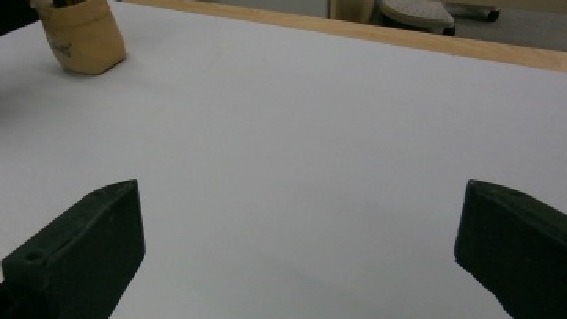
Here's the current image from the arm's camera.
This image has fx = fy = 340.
The cup seen at (84, 32) has a width of 7.3 centimetres.
The camera sees the cup seen at (84, 32) at a depth of 36.7 centimetres.
